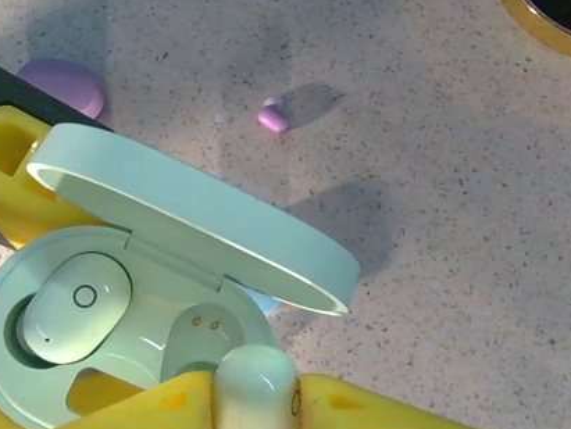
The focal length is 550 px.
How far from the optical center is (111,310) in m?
0.098

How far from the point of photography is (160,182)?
77 millimetres

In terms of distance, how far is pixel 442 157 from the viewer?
14.54 inches

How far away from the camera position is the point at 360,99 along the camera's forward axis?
1.242ft

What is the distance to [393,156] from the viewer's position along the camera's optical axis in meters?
0.369

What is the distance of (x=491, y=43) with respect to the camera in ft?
1.282

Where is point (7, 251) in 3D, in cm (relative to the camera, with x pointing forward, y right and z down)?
(34.8, -18.4, 2.5)

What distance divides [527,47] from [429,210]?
142 mm

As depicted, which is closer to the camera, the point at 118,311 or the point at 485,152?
the point at 118,311

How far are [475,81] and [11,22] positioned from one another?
341mm

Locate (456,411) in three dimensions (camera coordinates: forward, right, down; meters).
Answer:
(0.330, 0.100, 0.116)

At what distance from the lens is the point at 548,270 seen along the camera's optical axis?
1.156ft

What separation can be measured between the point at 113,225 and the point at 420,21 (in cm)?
34.4

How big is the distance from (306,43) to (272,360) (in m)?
0.335

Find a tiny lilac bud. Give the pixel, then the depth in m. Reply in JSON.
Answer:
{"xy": [272, 118], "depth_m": 0.360}

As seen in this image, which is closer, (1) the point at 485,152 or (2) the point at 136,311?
(2) the point at 136,311

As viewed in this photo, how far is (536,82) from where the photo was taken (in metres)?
0.384

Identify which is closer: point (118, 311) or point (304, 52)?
point (118, 311)

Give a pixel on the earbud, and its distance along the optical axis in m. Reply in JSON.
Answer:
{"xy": [256, 407], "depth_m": 0.084}
